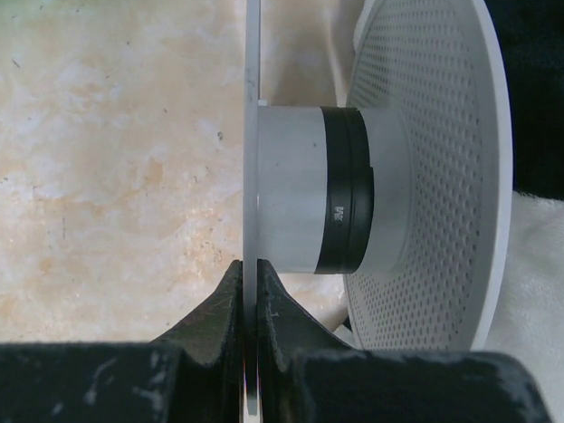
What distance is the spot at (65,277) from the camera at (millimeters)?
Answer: approx. 298 millimetres
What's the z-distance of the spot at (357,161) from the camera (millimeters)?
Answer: approx. 158 millimetres
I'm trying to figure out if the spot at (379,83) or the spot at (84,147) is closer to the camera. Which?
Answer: the spot at (379,83)
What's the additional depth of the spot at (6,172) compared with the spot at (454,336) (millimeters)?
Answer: approx. 163 millimetres
